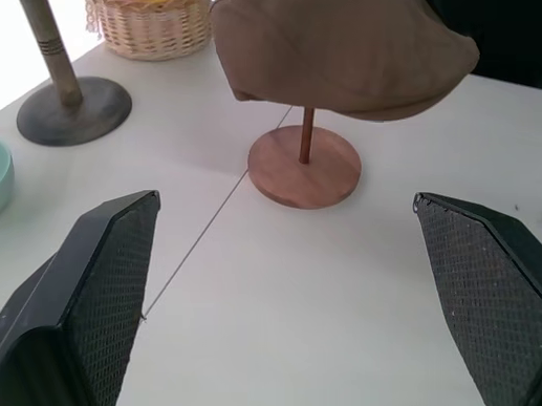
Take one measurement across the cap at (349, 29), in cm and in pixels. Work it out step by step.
Physical size ≈ 20.4 cm
Edge pixels: (212, 8), (477, 50)
Apparent size = sqrt((477 - 212)^2 + (50 - 8)^2) = 268 px
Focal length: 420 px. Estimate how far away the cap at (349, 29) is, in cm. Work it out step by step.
Depth = focal length * physical size / apparent size = 420 * 20.4 / 268 = 32.0 cm
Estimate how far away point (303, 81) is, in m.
0.318
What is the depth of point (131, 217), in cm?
8.4
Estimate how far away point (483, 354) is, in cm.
7.6
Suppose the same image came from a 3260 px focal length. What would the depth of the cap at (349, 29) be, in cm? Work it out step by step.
Depth = focal length * physical size / apparent size = 3260 * 20.4 / 268 = 248.1 cm
